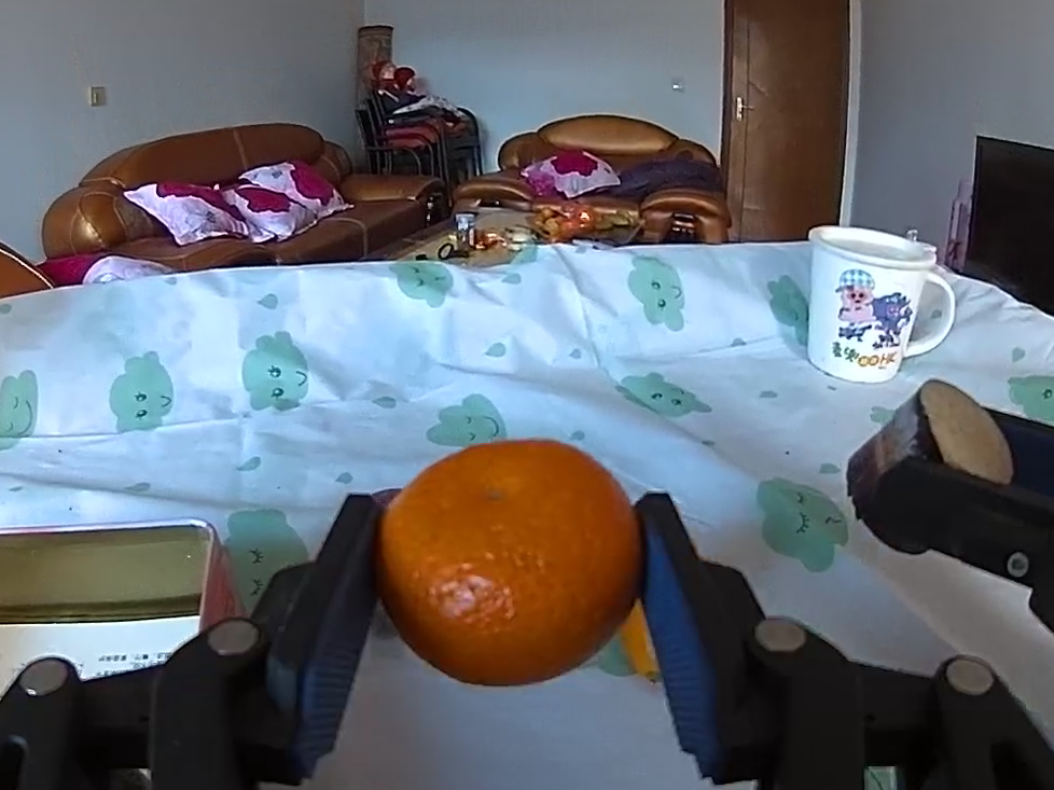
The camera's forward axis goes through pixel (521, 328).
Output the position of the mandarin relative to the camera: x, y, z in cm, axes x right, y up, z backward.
(0.0, -3.3, -9.5)
